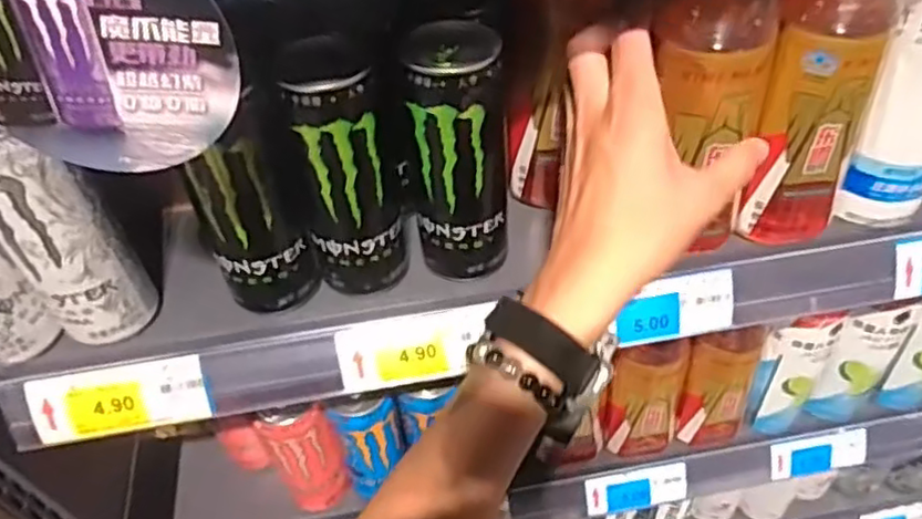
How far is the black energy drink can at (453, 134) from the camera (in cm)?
41.3
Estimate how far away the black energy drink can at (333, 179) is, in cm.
40.9
